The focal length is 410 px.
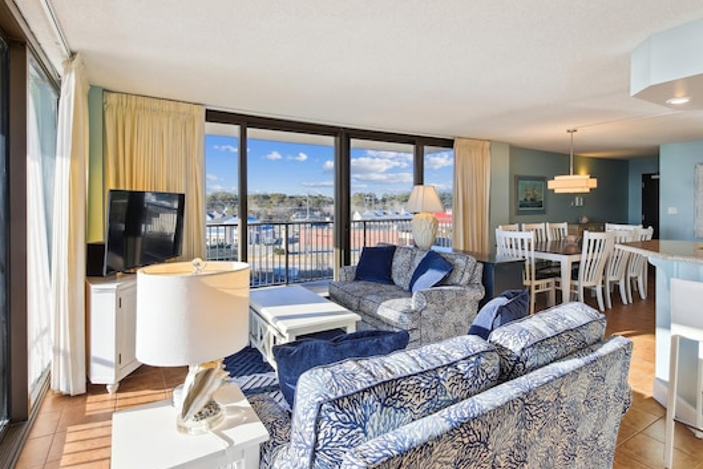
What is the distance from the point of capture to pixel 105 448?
2302 mm

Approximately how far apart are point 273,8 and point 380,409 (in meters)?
2.13

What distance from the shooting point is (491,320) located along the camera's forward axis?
1.84m

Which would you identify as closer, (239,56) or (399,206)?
(239,56)

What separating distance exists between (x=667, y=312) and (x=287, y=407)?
267cm

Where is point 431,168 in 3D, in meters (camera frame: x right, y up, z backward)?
(1.25, 1.04, -6.47)

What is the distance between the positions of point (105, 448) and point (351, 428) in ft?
6.39

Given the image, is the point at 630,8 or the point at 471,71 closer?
the point at 630,8

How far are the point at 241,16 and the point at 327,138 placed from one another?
345cm

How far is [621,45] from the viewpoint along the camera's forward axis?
2.74 meters

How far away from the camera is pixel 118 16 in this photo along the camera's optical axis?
2392mm

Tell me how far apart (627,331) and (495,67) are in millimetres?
3103

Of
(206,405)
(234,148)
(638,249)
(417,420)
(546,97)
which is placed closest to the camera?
(417,420)

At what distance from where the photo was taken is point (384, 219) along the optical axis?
650 cm

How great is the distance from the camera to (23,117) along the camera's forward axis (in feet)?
8.03

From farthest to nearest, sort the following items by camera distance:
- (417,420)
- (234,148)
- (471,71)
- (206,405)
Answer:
(234,148) → (471,71) → (206,405) → (417,420)

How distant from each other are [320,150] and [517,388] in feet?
17.1

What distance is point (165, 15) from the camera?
93.3 inches

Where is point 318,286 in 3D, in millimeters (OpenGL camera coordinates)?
(-447, -699, -5564)

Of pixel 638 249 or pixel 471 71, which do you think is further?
pixel 471 71

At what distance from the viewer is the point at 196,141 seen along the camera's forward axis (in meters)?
4.33

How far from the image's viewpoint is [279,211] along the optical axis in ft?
18.9

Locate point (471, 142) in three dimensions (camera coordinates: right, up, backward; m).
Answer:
(1.88, 1.44, -6.48)
